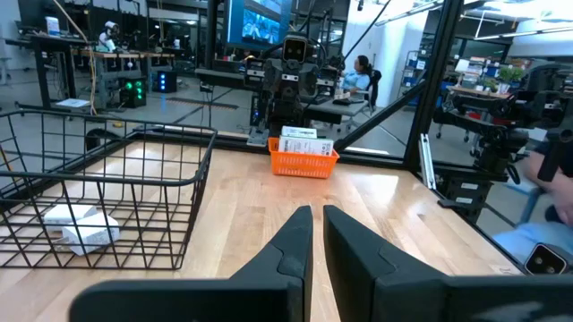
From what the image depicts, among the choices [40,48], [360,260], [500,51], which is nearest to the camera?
[360,260]

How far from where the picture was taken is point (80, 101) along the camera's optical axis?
3.57 m

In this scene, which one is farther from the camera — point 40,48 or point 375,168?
point 40,48

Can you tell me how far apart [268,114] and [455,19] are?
483 millimetres

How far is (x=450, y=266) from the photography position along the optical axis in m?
0.40

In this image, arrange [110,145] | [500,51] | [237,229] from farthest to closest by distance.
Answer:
[500,51] > [110,145] > [237,229]

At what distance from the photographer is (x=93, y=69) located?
3481 mm

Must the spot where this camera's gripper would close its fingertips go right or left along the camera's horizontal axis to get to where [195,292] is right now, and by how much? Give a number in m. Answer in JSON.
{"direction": "left", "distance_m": 0.022}

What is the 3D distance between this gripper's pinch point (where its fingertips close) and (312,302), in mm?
235

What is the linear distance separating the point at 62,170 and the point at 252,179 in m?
0.33

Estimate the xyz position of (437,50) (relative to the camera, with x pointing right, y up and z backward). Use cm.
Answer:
(35.0, 26.9, -67.8)

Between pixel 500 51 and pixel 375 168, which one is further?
pixel 500 51

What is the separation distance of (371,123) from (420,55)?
4.04 m

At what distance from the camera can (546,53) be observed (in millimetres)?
3999

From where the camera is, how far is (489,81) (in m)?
4.10

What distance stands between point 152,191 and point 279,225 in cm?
22.3

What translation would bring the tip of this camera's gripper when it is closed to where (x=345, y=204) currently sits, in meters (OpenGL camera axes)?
(0.094, -0.055, -0.427)

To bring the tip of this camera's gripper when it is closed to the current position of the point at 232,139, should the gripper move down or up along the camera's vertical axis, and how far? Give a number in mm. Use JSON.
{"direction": "up", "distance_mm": 86}

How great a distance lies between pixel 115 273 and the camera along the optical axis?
306 mm

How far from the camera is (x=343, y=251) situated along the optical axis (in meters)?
0.08

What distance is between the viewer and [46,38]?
10.224 feet

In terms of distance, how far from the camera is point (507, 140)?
29.27 inches

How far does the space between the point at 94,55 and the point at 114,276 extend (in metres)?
4.09

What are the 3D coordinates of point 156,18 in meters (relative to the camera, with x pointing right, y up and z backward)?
(-1.917, 2.112, -4.149)

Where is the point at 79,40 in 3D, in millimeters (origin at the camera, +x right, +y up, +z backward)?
(-2446, 1444, -3342)

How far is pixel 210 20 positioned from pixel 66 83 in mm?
3305

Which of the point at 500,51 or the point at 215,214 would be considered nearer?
the point at 215,214
